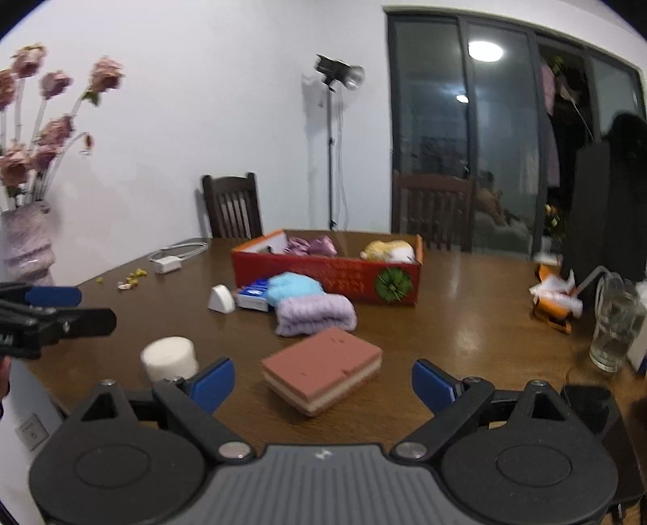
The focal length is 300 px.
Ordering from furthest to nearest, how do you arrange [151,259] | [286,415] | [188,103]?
[188,103]
[151,259]
[286,415]

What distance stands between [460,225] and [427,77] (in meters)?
1.29

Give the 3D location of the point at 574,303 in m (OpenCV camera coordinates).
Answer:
(0.412, 0.019, 0.368)

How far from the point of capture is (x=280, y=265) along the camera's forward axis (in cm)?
49.5

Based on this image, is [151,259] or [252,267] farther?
[151,259]

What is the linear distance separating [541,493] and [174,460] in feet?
0.23

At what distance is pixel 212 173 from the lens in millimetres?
1116

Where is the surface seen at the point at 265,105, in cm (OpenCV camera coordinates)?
(-32.6, -102.4, 139.7)

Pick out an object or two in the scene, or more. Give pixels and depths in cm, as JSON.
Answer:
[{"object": "red box", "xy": [327, 278], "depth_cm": 47.7}]

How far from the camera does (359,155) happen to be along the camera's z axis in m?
1.95

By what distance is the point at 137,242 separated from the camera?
80.5 centimetres

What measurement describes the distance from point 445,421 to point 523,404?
2.7cm

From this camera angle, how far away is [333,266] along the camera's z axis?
1.527ft

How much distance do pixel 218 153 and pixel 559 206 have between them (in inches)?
115.49

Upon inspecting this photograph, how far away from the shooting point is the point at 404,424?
236mm

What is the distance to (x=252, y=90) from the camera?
4.091ft

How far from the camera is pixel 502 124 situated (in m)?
1.64

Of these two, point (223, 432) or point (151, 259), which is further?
point (151, 259)
